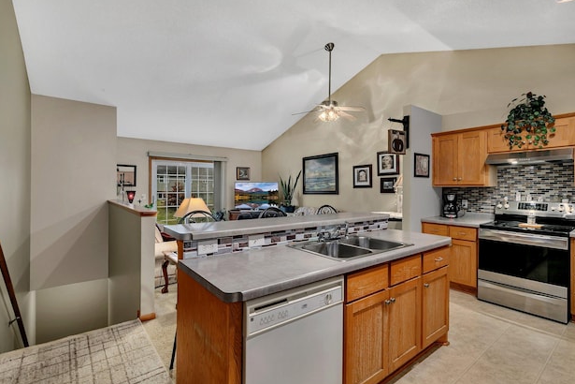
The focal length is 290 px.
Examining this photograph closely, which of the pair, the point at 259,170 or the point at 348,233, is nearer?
the point at 348,233

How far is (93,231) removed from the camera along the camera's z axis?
14.3 feet

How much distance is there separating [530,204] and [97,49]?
566 cm

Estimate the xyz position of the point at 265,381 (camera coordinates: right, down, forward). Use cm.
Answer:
(-10, 83, 126)

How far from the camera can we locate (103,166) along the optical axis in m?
4.39

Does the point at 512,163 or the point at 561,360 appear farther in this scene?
the point at 512,163

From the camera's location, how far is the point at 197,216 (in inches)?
256

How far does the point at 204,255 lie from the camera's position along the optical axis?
5.71 feet

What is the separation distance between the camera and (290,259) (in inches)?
66.5

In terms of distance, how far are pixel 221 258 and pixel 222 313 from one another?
0.53 meters

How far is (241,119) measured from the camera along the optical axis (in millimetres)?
6097

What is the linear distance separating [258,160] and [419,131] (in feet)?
15.9

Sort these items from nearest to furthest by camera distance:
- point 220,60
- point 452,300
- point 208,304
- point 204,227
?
point 208,304 < point 204,227 < point 452,300 < point 220,60

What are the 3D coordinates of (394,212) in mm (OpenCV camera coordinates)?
(1837, 345, 4878)

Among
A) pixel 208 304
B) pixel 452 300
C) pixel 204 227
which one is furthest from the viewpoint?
pixel 452 300

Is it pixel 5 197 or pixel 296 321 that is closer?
pixel 296 321

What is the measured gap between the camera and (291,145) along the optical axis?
23.1ft

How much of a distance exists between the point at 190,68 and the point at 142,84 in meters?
0.78

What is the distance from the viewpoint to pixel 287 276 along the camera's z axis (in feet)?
4.51

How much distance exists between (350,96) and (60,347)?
18.4 feet

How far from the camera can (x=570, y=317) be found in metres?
2.87

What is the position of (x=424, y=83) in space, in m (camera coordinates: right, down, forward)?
(2.21, -1.73, 4.53)

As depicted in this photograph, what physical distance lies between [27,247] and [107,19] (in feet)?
10.3
